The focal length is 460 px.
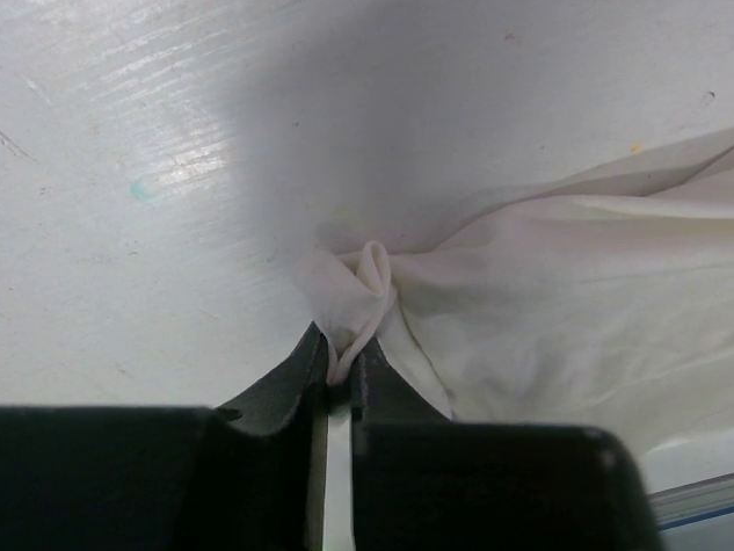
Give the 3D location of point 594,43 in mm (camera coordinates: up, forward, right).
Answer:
(58, 113, 57)

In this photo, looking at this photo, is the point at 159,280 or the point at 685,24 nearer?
the point at 685,24

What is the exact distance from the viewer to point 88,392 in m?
0.176

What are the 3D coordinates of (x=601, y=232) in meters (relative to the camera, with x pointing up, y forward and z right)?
(0.014, 0.150, 0.078)

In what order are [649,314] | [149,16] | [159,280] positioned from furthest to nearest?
1. [649,314]
2. [159,280]
3. [149,16]

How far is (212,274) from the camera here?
14.5 cm

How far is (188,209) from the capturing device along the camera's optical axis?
0.129 metres

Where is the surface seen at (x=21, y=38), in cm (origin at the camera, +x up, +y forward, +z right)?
(5.1, 9.6, -7.4)

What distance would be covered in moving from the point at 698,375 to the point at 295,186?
216mm

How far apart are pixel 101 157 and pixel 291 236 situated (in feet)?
0.178

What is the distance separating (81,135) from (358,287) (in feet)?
0.274

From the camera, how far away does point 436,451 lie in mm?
32

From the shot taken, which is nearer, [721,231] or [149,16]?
[149,16]

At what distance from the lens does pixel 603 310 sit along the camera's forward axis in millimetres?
176

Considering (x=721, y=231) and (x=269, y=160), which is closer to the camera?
(x=269, y=160)

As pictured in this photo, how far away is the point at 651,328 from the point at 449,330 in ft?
0.293

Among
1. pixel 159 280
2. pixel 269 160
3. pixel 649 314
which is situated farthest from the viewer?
pixel 649 314

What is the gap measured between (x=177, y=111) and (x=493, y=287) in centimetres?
10.9

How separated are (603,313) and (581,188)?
2.37 inches

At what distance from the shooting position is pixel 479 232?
145mm

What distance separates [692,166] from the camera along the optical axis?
0.143 metres

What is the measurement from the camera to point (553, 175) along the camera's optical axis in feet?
0.453

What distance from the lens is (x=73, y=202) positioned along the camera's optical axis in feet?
0.401
